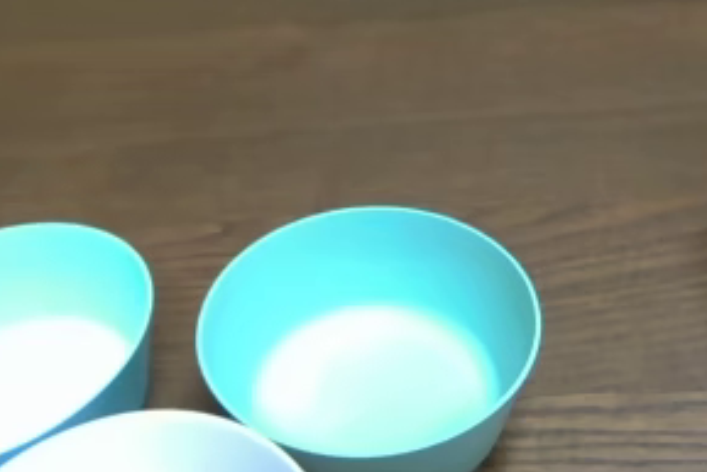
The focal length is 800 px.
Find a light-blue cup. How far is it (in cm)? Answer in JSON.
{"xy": [368, 324], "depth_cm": 33.2}
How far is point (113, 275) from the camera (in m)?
0.321
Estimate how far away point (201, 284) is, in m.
0.367
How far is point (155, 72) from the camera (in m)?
0.565
